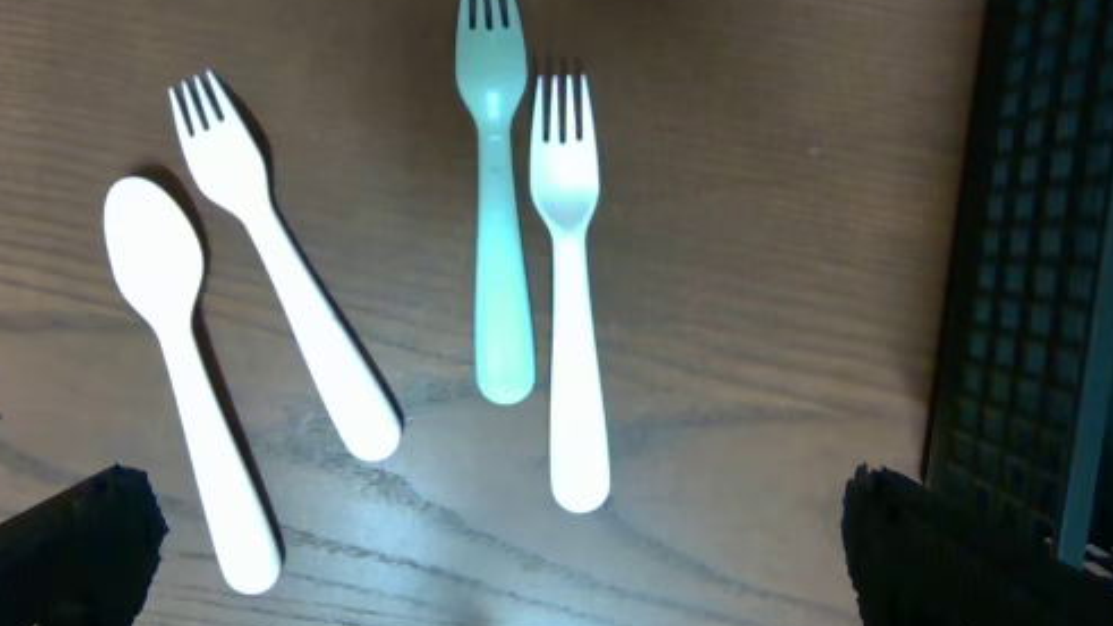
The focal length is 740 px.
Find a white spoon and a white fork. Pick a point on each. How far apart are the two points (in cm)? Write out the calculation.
White spoon: at (153, 246), depth ≈ 27.2 cm
White fork: at (218, 144), depth ≈ 27.0 cm
Difference in the image plane ≈ 4.5 cm
Depth difference = 27.2 - 27.0 = 0.2 cm
Distance = √(difference in the image plane² + depth difference²) = √(4.5² + 0.2²) = 4.5 cm
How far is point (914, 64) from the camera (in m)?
0.280
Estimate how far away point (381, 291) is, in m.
0.279
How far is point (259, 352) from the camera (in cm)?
27.9
